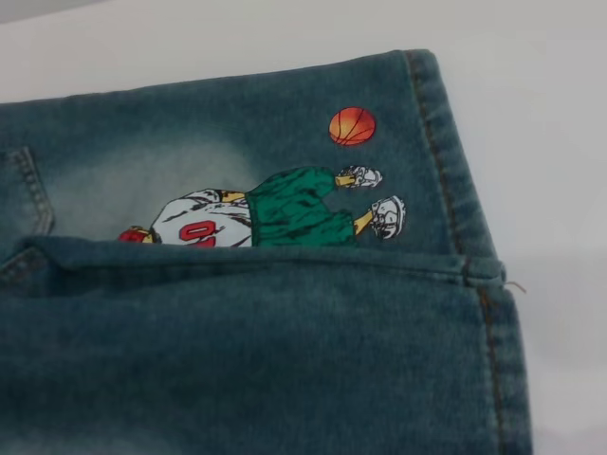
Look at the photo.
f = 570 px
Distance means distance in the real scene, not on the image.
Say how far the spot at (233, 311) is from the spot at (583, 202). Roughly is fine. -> That's roughly 7 inches.
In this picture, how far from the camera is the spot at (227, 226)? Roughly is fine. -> Depth: 13 inches.
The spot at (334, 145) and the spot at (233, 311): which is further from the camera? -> The spot at (334, 145) is further.
